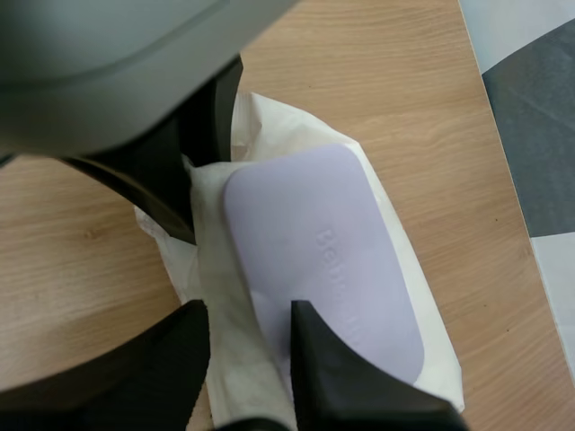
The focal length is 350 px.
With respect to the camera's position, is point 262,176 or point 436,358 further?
point 436,358

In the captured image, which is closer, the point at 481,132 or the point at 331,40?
the point at 331,40

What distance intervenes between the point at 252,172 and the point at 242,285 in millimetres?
42

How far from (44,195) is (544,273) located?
1.221 feet

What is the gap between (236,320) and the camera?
131mm

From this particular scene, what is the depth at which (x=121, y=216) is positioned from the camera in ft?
0.596

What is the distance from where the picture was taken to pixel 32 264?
163mm

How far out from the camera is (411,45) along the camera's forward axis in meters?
0.282

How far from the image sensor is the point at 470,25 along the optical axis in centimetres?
31.3

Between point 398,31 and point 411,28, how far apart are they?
0.053 feet

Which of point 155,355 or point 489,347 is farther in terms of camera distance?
point 489,347

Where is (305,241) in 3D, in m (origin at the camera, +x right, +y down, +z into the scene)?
(0.006, 0.009, 0.137)

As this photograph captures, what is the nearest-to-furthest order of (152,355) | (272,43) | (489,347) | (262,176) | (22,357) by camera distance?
(152,355), (262,176), (22,357), (272,43), (489,347)

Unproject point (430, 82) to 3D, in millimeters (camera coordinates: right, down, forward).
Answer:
(116, -113, 284)

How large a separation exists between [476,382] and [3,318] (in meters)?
0.298

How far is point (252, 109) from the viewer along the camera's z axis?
0.564 feet

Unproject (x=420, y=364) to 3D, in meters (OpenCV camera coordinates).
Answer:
(0.058, 0.064, 0.153)

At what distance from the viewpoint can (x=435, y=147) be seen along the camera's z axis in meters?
0.275

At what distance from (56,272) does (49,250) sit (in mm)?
11

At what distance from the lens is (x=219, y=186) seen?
0.419ft

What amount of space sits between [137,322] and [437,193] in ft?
0.742

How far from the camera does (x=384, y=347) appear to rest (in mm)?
145

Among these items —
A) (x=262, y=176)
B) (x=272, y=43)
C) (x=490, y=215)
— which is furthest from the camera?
(x=490, y=215)
